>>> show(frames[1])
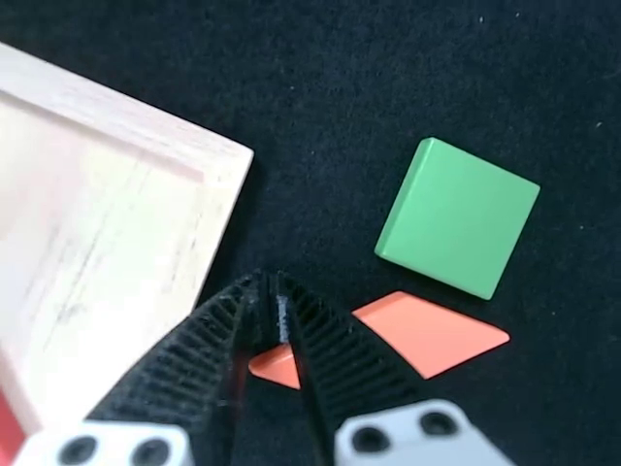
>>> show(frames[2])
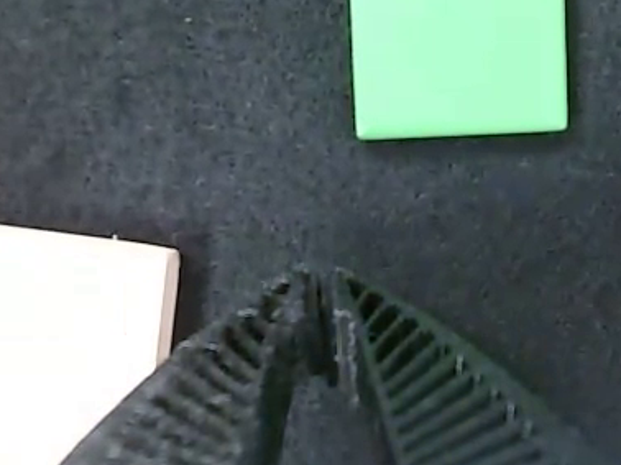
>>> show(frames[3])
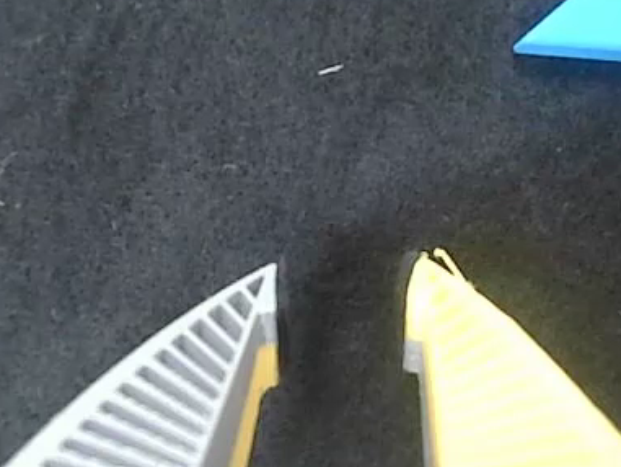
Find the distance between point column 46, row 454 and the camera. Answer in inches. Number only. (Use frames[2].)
5.5
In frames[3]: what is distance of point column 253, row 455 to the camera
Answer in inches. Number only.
5.4
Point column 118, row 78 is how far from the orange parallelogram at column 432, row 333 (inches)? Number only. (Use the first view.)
4.4
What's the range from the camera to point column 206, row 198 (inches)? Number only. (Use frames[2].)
5.4
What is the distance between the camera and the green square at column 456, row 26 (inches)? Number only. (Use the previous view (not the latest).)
4.8
